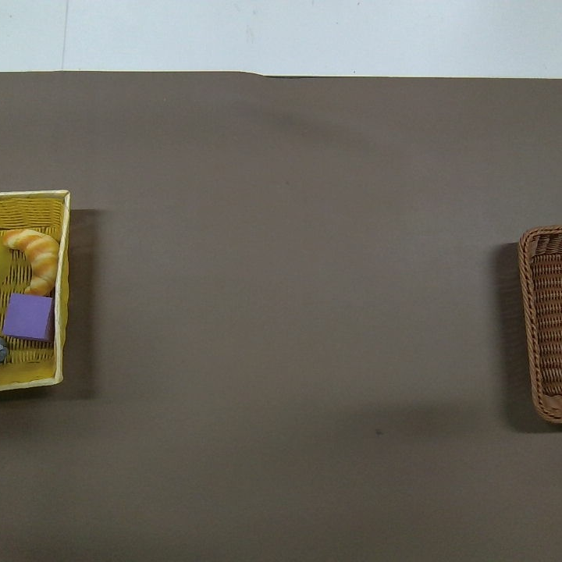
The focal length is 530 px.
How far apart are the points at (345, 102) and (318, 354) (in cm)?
43.4
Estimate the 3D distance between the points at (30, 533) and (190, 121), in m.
0.70
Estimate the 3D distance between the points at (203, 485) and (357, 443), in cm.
25.1
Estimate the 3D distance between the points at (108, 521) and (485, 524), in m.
0.58
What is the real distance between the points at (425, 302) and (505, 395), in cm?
19.3
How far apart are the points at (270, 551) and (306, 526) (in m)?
0.07
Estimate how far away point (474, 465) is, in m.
0.85
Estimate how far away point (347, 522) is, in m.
0.83
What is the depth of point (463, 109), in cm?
92.7
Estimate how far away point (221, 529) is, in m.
0.82
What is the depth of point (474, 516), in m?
0.83
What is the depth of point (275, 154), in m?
0.92
